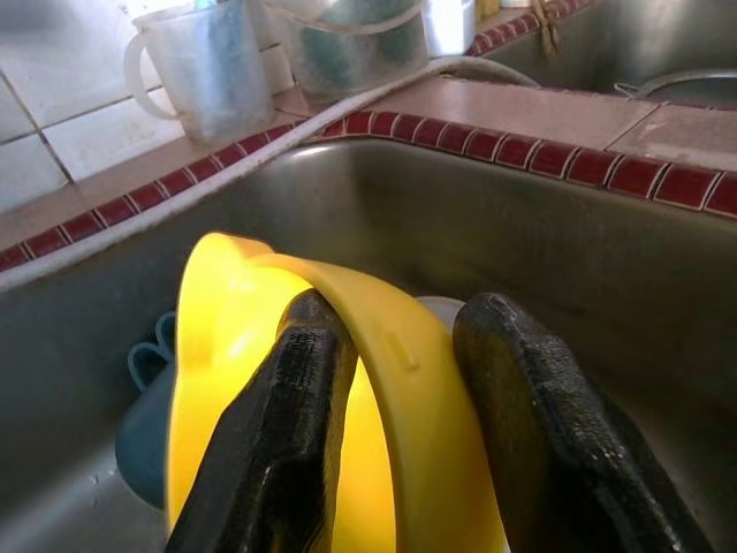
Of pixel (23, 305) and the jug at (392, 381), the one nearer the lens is the jug at (392, 381).
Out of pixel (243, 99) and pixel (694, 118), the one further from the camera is pixel (243, 99).
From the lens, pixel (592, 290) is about 9.5 inches away.
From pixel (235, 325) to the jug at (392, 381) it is 4.2 inches.
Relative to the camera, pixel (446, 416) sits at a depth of 3.2 inches.
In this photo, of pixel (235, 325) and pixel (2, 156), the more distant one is pixel (2, 156).
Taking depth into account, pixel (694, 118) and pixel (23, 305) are 13.9 inches apart.
